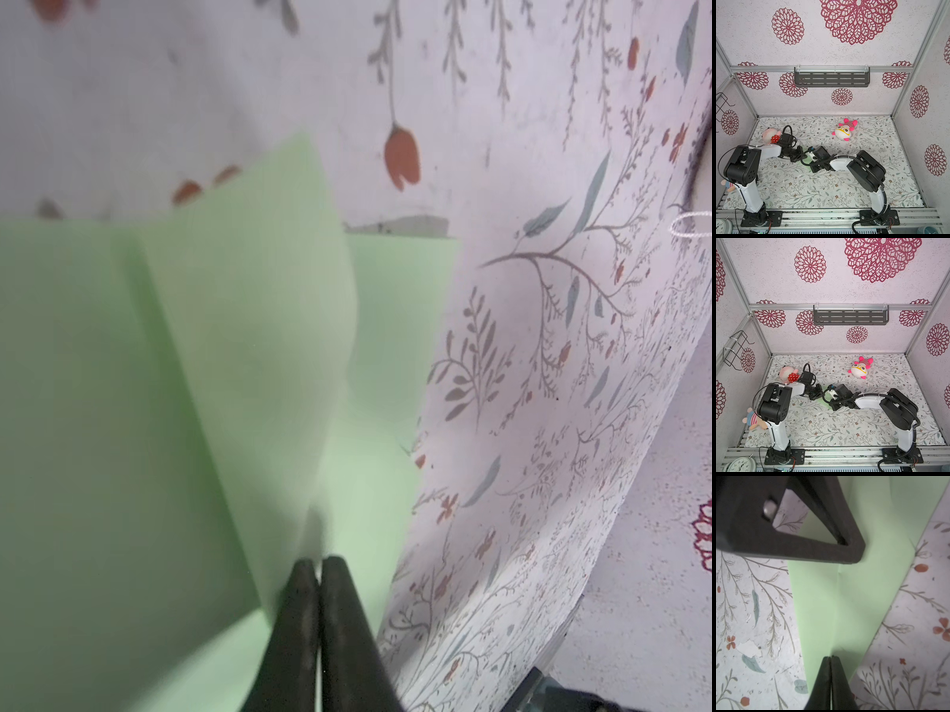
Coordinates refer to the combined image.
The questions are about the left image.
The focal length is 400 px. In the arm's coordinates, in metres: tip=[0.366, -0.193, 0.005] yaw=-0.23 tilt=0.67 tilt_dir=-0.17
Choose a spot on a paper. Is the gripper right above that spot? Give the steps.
Paper: pixel (33, 401)
Going straight down, the gripper lands at: (304, 562)
Error right in the picture ≈ -0.041 m
Error up in the picture ≈ 0.059 m
Picture right, in the arm's axes = (cos(yaw), sin(yaw)) = (cos(-0.23), sin(-0.23)) = (0.974, -0.228)
Picture up, in the arm's axes = (-sin(yaw), cos(yaw)) = (0.228, 0.974)
Move = error right · picture right + error up · picture up = -0.041 · (0.974, -0.228) + 0.059 · (0.228, 0.974) = (-0.026, 0.067) m
Target = tip + move = (0.366, -0.193) + (-0.026, 0.067) = (0.340, -0.126) m
Length of the move = √((-0.026)² + 0.067²) = 0.072 m
Lined up (within 0.02 m)? 0.072 ≥ 0.02, so no
